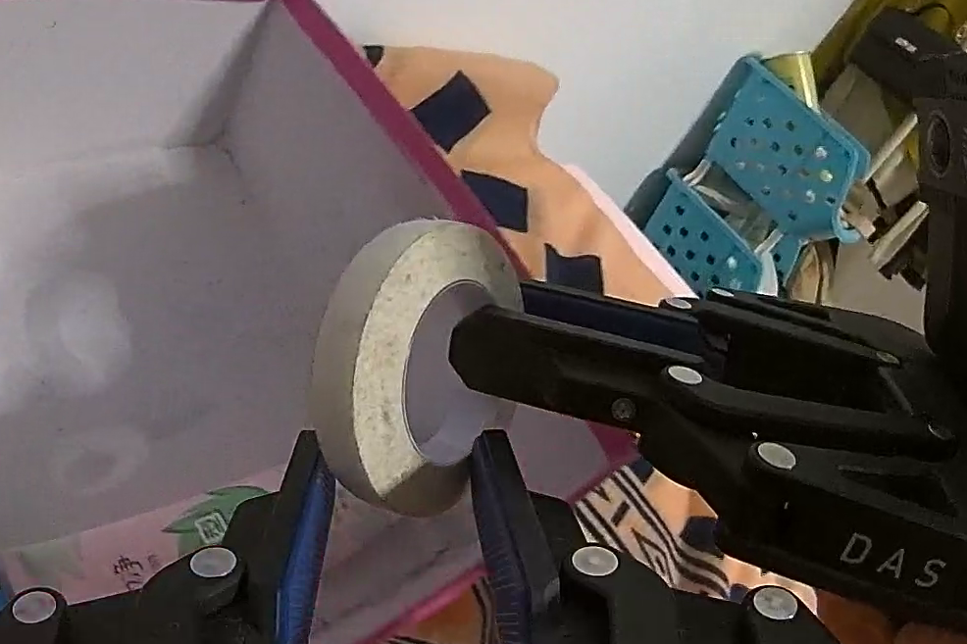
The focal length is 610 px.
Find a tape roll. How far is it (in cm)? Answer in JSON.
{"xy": [398, 424], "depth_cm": 10.8}
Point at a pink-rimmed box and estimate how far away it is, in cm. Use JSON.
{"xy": [17, 234], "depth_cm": 21.9}
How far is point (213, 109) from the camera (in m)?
0.283
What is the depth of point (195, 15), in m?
0.230
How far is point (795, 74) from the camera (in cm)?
65.9
